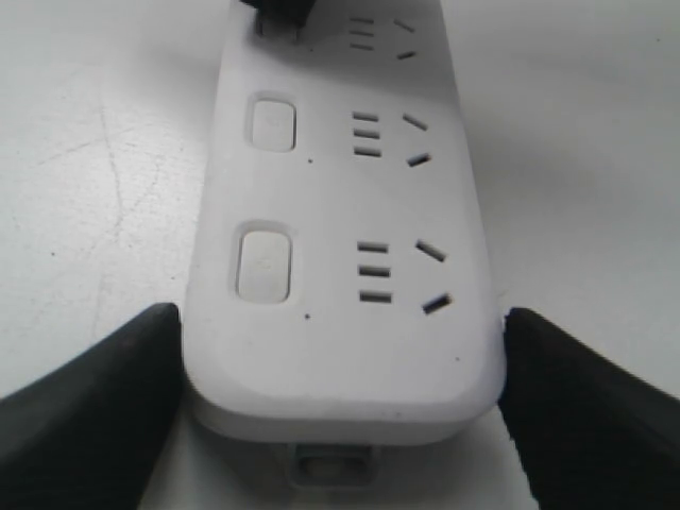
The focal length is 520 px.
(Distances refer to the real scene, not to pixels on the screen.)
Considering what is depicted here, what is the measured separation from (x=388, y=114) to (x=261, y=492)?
91 millimetres

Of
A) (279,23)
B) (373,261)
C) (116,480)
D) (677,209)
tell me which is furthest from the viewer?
(677,209)

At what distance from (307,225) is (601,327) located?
10.0cm

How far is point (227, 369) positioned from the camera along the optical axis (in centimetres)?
9.0

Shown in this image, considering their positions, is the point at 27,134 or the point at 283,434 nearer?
the point at 283,434

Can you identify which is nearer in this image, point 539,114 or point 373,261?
point 373,261

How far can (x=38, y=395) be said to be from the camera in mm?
73

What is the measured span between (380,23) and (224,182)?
0.069 m

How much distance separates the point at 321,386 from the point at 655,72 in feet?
0.703

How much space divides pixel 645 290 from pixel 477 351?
0.307 feet

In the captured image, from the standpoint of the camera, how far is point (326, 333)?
0.316 feet

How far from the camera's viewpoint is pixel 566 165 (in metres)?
0.185

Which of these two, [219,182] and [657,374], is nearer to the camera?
[219,182]

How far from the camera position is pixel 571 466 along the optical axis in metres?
0.086

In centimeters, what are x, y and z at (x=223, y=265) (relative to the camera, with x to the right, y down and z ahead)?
(-2.2, 0.6, 10.0)

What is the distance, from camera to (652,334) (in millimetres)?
157

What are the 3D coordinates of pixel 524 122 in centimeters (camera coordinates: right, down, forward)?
(6.8, -4.0, 19.1)

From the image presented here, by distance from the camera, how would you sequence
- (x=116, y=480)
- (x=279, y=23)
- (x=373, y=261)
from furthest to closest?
(x=279, y=23)
(x=373, y=261)
(x=116, y=480)

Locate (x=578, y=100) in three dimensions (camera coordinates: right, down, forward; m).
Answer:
(0.093, -0.051, 0.204)

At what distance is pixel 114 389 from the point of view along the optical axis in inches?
3.20

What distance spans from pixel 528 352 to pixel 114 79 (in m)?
0.139

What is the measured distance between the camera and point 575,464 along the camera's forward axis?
85mm

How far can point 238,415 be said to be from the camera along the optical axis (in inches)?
3.49
